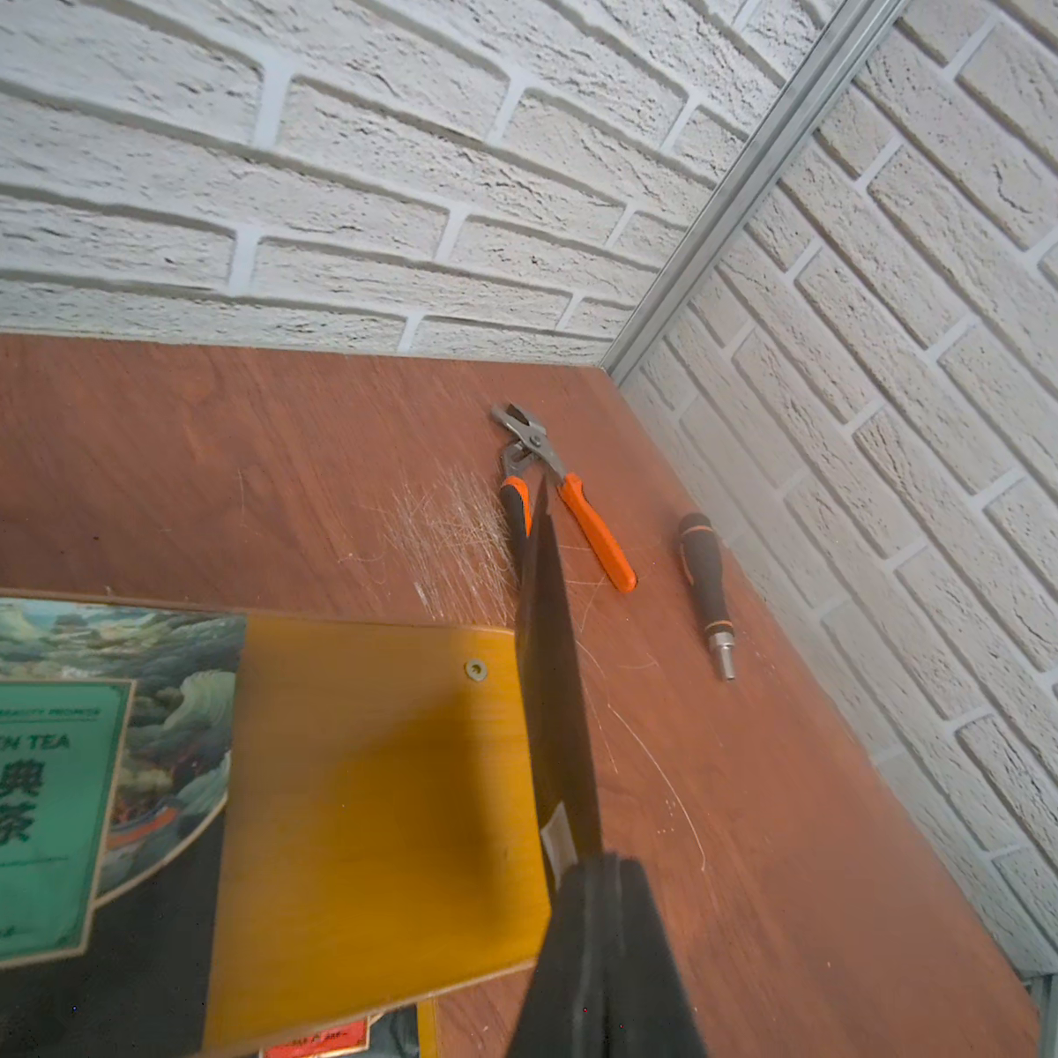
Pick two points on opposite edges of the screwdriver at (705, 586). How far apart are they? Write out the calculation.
Real span: about 14.2 cm
Edge pixels: (693, 512), (721, 674)
Apparent span = sqrt((721 - 693)^2 + (674 - 512)^2) = 164 px
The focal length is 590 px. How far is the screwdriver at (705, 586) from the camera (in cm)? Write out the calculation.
Distance from the camera = focal length * real span / apparent span = 590 * 14.2 / 164 = 51.1 cm
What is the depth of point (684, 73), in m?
0.47
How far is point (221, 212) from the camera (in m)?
0.36
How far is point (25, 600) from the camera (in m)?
0.14
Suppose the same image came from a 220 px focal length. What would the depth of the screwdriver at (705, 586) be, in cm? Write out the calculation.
Distance from the camera = focal length * real span / apparent span = 220 * 14.2 / 164 = 19.0 cm
